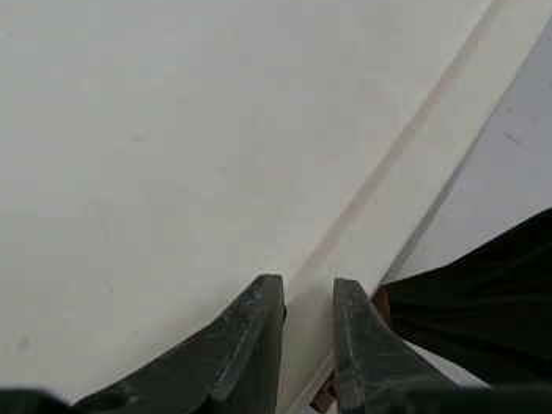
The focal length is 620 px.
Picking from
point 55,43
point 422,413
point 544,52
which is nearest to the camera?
point 422,413

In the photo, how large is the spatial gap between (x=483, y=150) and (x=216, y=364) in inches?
15.90

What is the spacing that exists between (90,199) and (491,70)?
4.81 inches

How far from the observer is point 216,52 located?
0.193m

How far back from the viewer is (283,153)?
0.180 metres

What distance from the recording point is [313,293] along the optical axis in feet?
0.511

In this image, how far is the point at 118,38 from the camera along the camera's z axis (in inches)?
7.57

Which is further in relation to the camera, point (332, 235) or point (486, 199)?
point (486, 199)

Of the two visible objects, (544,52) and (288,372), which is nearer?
(288,372)

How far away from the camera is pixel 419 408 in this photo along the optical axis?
3.3cm

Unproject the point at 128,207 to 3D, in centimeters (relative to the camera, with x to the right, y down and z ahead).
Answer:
(-4.0, 0.0, 17.1)

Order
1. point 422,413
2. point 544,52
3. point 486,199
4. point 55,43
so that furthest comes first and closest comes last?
point 544,52 > point 486,199 > point 55,43 > point 422,413

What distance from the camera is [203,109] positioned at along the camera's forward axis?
0.606 feet

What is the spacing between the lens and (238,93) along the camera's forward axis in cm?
18.7

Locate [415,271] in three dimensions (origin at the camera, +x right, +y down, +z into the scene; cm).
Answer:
(9.6, 4.4, 41.6)

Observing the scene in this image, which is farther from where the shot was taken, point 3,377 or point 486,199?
point 486,199

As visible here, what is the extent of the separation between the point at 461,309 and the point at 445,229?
0.248 metres

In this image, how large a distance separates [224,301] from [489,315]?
7.9cm

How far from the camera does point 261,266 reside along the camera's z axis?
0.167 m

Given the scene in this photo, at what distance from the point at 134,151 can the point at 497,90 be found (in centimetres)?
10.7

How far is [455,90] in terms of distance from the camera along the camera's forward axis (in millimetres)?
180

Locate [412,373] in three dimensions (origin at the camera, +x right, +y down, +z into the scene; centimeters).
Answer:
(1.9, 2.4, 8.5)

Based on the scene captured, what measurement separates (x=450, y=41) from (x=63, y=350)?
0.146 meters
